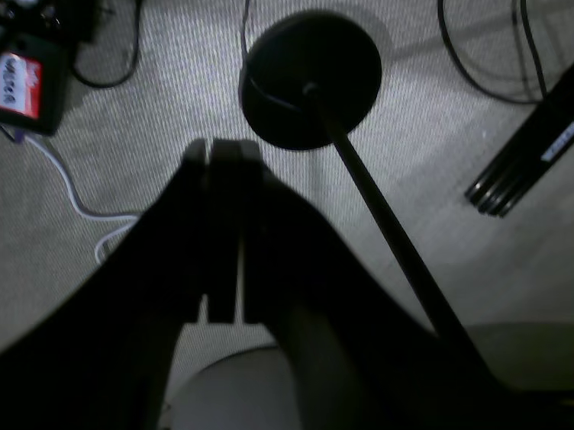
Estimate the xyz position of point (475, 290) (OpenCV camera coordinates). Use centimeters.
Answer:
(48.8, 19.9, 118.0)

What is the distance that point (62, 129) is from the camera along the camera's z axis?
628 mm

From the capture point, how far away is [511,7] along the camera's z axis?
66.8cm

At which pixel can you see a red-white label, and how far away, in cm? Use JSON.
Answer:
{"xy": [18, 87], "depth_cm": 48.7}

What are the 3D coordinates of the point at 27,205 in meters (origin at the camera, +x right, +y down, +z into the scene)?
(-0.474, -0.017, 0.708)

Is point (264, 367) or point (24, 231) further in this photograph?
point (264, 367)

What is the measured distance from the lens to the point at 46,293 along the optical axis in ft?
2.84

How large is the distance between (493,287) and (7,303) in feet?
3.95

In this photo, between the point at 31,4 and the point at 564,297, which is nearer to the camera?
the point at 31,4

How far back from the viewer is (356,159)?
1.648ft

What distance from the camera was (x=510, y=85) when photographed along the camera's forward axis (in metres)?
0.76

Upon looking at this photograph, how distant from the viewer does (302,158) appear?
30.42 inches

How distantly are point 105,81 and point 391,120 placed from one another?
480mm

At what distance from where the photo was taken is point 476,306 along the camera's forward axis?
1231mm

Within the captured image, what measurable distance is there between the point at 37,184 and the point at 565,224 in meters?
1.14

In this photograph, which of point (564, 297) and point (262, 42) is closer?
point (262, 42)

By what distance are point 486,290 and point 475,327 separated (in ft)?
0.60

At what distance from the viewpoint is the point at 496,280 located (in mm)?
1164
